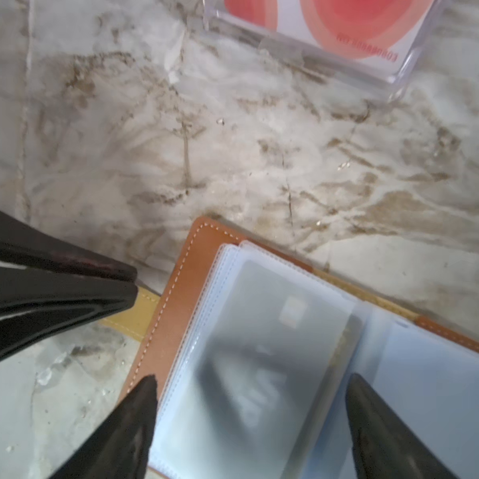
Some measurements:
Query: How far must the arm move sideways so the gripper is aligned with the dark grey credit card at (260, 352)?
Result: Right 0.5 cm
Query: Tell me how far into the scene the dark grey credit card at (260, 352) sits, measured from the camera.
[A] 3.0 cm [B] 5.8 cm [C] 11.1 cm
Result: [C] 11.1 cm
